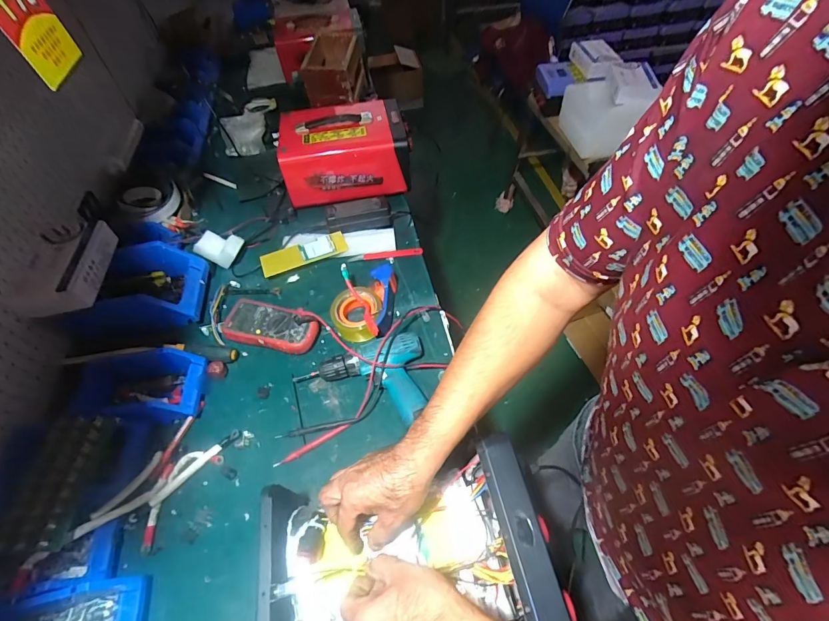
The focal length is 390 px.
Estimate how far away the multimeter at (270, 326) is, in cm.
77.2
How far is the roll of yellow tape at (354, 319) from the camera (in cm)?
77.2
